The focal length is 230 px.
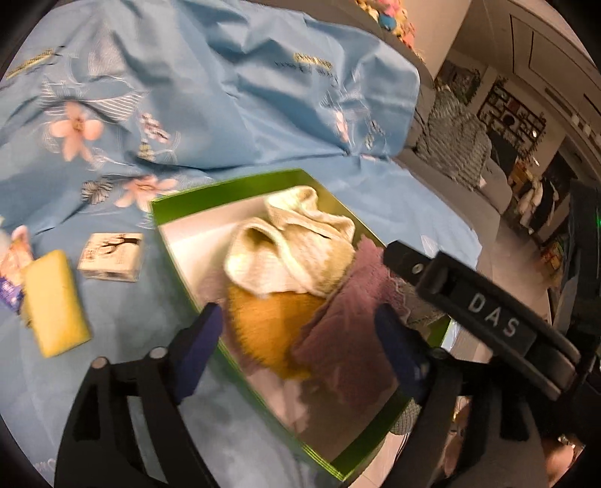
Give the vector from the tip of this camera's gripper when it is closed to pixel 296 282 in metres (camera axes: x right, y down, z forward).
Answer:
(-0.003, -0.006, 0.055)

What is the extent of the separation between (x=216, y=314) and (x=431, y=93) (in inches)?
53.56

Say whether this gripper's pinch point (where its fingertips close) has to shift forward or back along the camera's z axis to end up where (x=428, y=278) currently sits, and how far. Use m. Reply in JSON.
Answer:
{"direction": "back", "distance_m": 0.048}

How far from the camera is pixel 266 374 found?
0.184m

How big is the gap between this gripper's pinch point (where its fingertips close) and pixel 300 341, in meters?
0.039

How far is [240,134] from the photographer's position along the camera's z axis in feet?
1.146

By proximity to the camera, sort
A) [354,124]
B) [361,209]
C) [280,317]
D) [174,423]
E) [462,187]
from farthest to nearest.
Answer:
[462,187], [354,124], [361,209], [280,317], [174,423]

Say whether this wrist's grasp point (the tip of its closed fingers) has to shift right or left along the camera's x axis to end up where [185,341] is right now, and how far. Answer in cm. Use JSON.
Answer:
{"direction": "left", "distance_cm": 4.6}

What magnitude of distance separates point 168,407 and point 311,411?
0.168m

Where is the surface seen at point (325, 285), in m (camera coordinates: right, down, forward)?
(0.021, 0.033, 0.192)

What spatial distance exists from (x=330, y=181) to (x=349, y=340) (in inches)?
13.84

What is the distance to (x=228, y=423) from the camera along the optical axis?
0.475ft

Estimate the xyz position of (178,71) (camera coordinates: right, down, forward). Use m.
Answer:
(-0.165, -0.236, 0.210)

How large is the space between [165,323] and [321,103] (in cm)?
47.1

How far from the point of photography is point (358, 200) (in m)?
0.422

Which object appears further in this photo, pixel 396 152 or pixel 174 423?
pixel 396 152

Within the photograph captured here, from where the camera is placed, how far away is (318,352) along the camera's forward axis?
14.6cm

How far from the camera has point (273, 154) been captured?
0.426 metres

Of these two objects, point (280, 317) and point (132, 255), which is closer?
point (280, 317)

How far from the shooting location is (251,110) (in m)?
0.376

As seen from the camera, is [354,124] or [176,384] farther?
[354,124]

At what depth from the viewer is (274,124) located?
420mm

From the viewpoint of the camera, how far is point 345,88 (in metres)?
0.428

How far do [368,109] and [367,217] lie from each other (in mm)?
335

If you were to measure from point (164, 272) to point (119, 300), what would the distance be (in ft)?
0.202

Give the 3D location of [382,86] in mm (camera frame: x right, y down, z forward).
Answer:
(204, -399, 447)

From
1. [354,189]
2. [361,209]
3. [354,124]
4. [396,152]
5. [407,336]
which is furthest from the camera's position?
[396,152]
